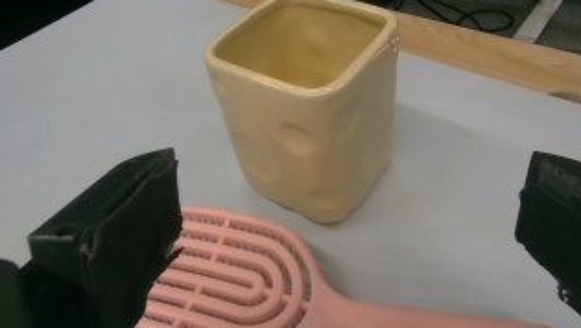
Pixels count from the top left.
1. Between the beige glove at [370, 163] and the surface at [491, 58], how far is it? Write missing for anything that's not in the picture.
missing
2. Give the pixel coordinates of a brush. Write missing for anything that's not in the picture.
[286, 297]
